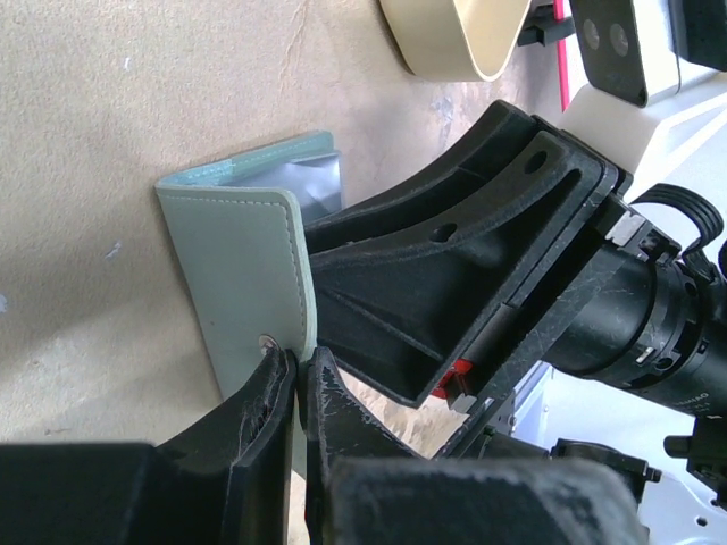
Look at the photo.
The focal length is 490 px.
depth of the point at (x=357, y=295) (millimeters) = 168
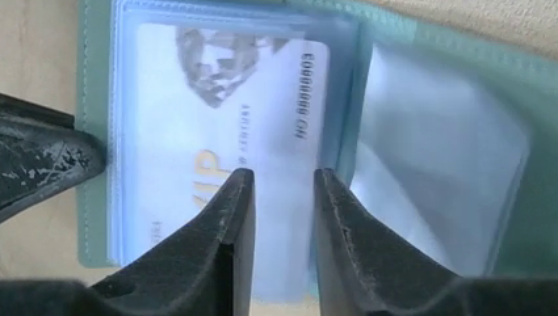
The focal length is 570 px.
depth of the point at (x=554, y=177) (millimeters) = 139
